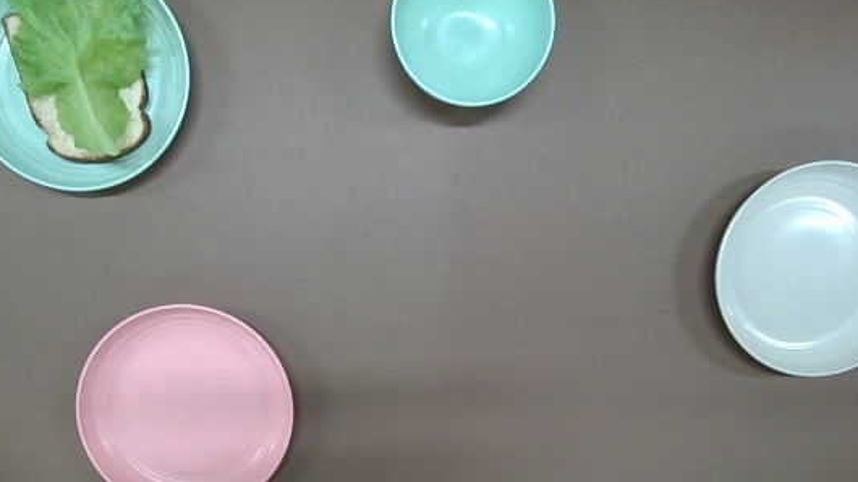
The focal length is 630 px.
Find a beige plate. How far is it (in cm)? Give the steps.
Pixel: (802, 266)
Endpoints: (789, 170), (789, 374)
Size in the image = 374 - 170 = 204 px
Actual size: about 18.8 cm
Distance = focal length * actual size / size in the image = 630 * 18.8 / 204 = 58.1 cm
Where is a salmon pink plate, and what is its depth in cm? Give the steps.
Pixel: (185, 408)
Endpoints: (76, 410), (293, 410)
Size in the image = 293 - 76 = 217 px
Actual size: about 19.8 cm
Distance = focal length * actual size / size in the image = 630 * 19.8 / 217 = 57.5 cm
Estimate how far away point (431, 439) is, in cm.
60.6
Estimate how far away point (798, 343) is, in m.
0.591
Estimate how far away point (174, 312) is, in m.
0.574
